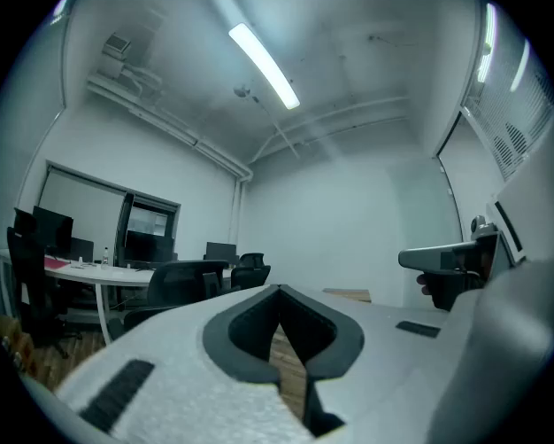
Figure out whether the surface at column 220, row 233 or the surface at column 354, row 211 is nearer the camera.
I'd say the surface at column 354, row 211.
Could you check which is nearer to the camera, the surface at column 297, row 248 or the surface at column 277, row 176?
The nearer one is the surface at column 297, row 248.
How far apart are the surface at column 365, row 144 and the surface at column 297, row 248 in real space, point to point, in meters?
~2.52 m
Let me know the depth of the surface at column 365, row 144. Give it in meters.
Maybe 2.20 m.
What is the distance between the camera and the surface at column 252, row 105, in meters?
Somewhere near 2.13 m.
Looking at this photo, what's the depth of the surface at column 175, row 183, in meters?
I'd say 1.94 m.
